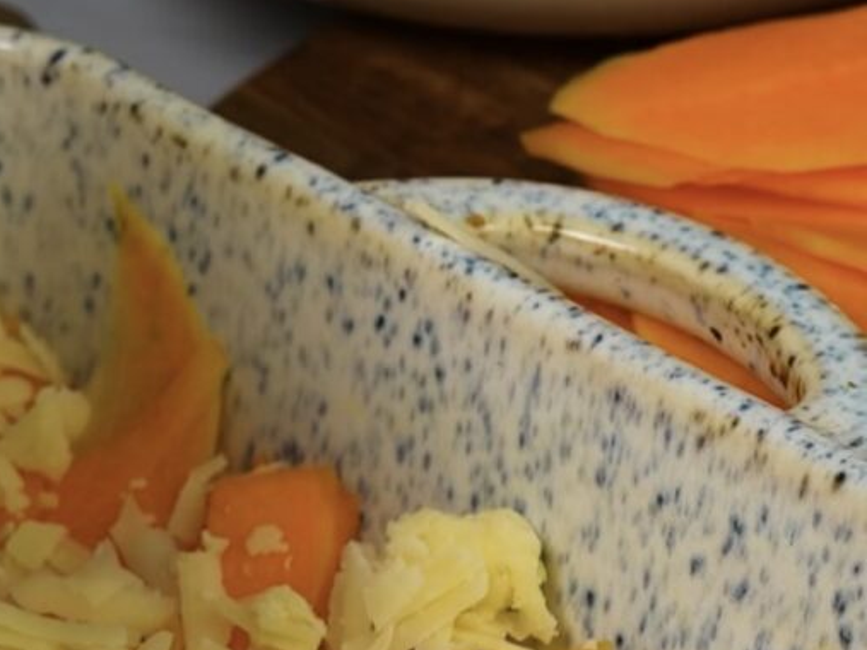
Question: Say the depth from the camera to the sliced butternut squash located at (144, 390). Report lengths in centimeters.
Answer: 56.0 centimeters

